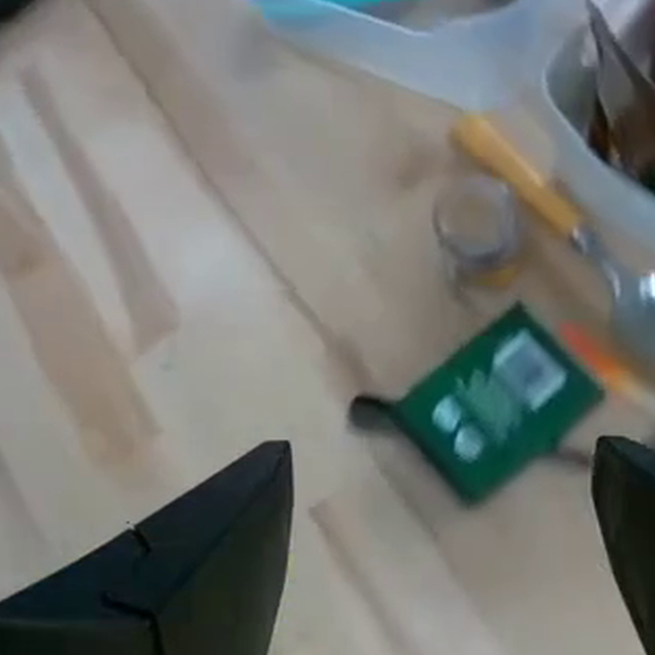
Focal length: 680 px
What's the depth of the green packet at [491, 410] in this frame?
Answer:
approximately 30.1 cm
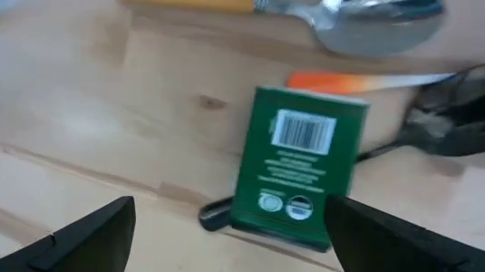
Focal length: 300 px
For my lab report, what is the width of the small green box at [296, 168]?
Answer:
approximately 5.7 cm
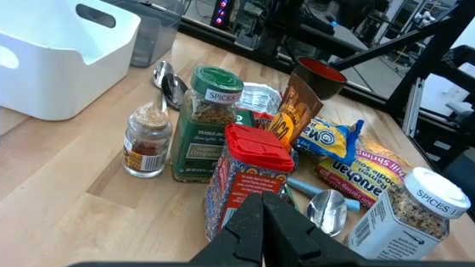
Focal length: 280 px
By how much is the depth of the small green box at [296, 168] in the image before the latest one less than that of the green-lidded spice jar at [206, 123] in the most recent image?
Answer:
7.2 cm
